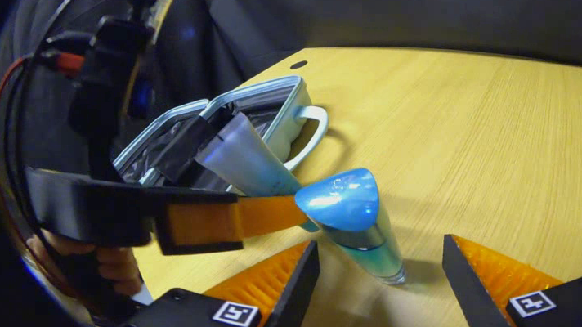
The z-distance from the camera to the wooden table at (547, 158) is 19.3 centimeters.
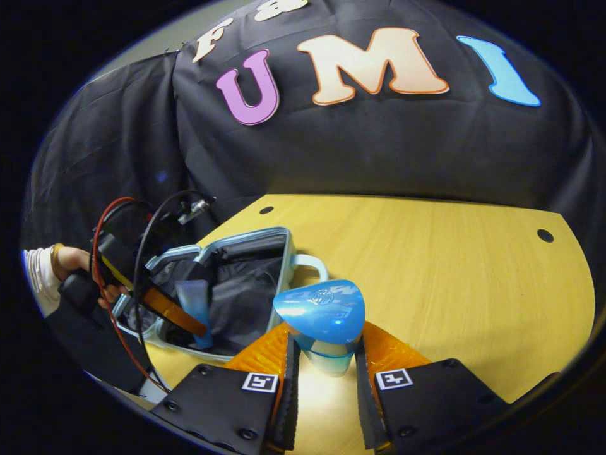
The z-distance from the camera to the spot at (338, 356) is 9.0 centimeters.
